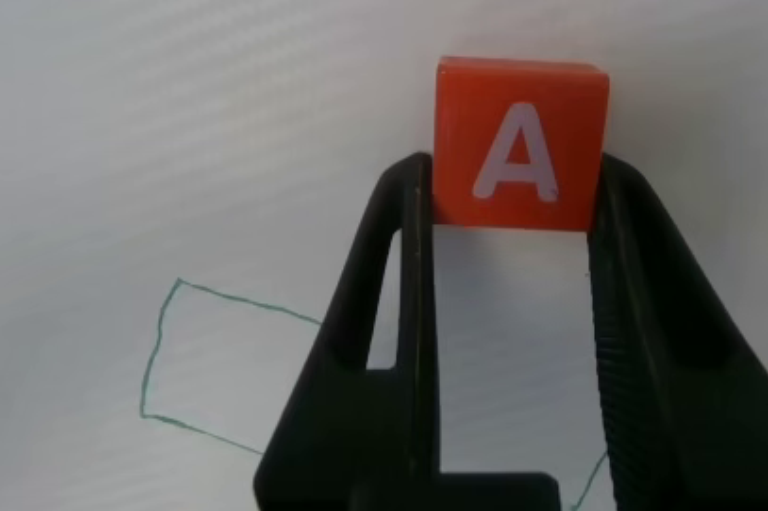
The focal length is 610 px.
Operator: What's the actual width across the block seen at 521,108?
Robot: Approx. 2.8 centimeters
